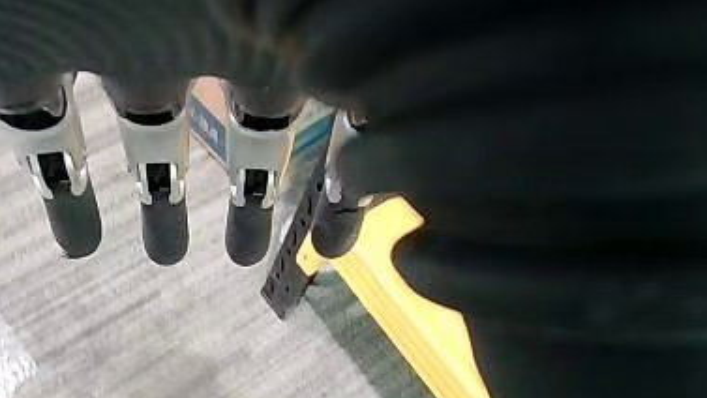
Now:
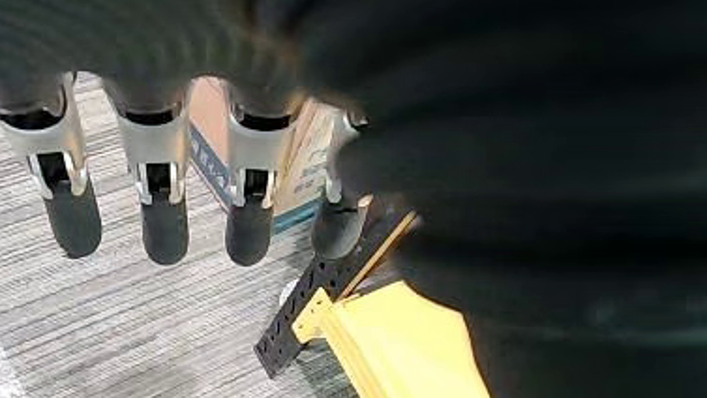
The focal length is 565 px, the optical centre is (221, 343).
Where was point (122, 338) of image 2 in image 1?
[126, 298]
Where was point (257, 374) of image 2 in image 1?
[267, 316]
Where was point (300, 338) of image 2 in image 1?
[306, 271]
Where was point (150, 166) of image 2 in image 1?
on the gripper
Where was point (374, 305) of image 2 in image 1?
[375, 221]
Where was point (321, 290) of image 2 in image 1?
hidden
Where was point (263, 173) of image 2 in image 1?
on the gripper
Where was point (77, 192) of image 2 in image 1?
on the gripper
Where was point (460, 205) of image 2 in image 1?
on the gripper
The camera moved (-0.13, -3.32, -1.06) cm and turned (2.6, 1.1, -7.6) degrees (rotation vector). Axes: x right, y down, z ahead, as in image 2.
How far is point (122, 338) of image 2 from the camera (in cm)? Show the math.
Same point in image 1: (126, 298)
Lens distortion: small
Corrected for the turn = (126, 298) rotated by (-2.6, -1.1, 7.6) degrees = (120, 311)
Disparity in y = 311 − 338 = -27 px
Pixels from centre = 311 − 343 = -32 px
Depth = (focal length × move down − pixels from centre × move ahead) / disparity = (565 × (-3.32) − (-32) × (-1.06)) / (-27) = (-1875.8 − 33.92) / (-27) = -1909.72 / (-27) = 70.7 cm
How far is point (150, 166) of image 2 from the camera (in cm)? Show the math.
Same point in image 1: it moves with the camera, so can't triangulate
Depth ≈ 15.3 cm
